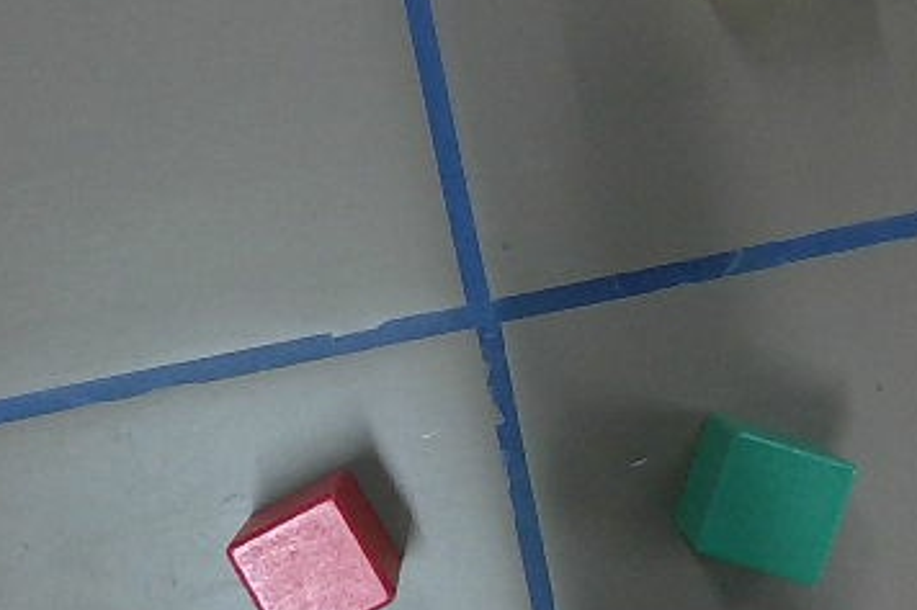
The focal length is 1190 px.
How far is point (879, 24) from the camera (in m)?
0.47
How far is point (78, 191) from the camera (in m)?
0.48
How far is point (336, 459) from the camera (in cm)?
49.7
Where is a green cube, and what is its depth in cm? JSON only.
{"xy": [763, 503], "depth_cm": 44.7}
